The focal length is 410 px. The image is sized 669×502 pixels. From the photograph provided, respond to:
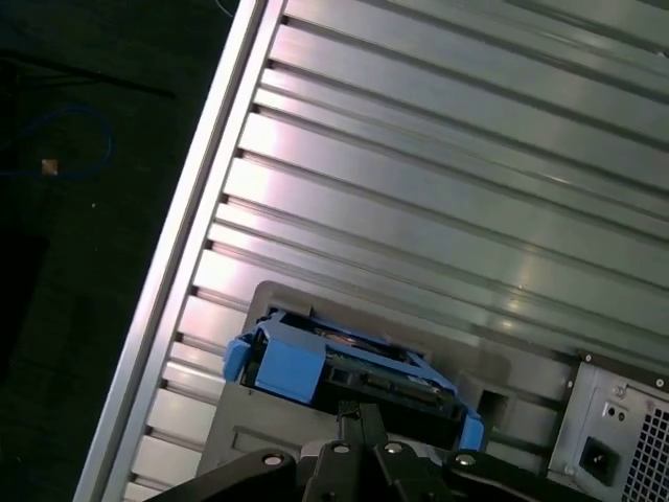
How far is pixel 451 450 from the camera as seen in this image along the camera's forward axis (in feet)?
0.60

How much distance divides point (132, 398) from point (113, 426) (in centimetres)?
2.4

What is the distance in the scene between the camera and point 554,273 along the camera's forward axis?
0.34 m

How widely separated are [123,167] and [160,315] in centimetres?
94.8

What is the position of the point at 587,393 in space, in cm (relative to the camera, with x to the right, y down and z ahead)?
(20.4, 11.1, 32.9)

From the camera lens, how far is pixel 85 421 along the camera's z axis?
110.3 cm

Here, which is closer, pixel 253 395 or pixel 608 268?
pixel 253 395

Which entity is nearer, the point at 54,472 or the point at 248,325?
the point at 248,325

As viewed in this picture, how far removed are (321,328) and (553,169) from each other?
0.24 metres

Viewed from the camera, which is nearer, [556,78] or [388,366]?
[388,366]

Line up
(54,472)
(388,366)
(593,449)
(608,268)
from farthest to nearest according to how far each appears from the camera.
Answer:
(54,472) → (608,268) → (593,449) → (388,366)

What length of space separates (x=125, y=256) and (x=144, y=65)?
21.19 inches

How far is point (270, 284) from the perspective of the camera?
1.096ft

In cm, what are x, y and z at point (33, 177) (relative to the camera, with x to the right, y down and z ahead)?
(-83.3, -21.8, 113.0)

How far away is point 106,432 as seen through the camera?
33.1 cm

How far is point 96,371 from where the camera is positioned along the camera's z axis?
3.634 feet

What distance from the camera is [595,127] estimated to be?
34.9 cm

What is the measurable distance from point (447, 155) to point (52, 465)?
1313 mm

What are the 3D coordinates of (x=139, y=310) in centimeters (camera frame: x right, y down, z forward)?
(-15.9, 4.4, 33.4)

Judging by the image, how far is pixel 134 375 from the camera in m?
0.34

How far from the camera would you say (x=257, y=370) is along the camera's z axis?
0.18 meters

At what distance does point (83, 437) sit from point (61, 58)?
104.9 cm

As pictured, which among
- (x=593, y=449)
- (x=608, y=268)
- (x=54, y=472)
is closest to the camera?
(x=593, y=449)
